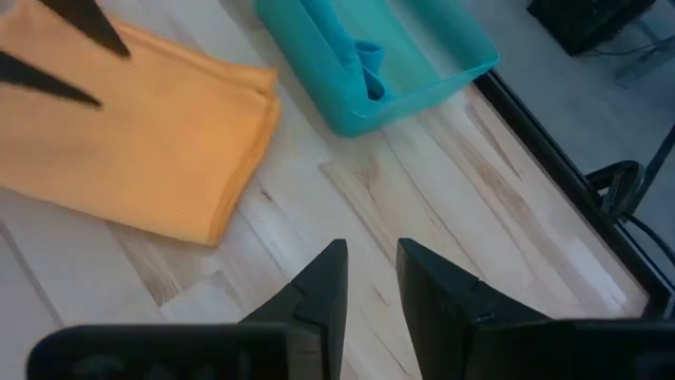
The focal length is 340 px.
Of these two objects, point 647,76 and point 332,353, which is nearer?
point 332,353

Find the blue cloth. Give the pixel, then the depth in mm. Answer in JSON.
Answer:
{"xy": [353, 48], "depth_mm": 285}

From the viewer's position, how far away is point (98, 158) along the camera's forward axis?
9.31 inches

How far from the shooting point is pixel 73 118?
240mm

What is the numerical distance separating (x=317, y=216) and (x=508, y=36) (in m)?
2.289

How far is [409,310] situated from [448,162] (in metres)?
0.284

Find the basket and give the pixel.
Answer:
[463,63]

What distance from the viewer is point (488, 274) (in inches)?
12.41

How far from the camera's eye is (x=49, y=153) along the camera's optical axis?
22.7 cm

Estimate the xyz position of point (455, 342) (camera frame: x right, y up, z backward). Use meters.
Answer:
(0.022, -0.029, -0.066)

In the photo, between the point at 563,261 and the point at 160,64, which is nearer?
the point at 160,64

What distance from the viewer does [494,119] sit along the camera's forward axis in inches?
15.94

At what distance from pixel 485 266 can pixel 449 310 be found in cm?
28.0

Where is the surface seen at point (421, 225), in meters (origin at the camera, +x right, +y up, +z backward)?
(0.074, -0.030, -0.311)

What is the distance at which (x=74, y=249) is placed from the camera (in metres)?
0.211

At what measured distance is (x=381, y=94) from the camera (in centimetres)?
28.8

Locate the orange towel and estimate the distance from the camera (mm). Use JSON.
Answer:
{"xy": [148, 137], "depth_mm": 254}

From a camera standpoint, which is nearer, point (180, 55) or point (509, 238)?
point (180, 55)

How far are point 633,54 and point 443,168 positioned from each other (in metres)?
3.033

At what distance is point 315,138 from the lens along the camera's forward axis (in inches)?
12.07
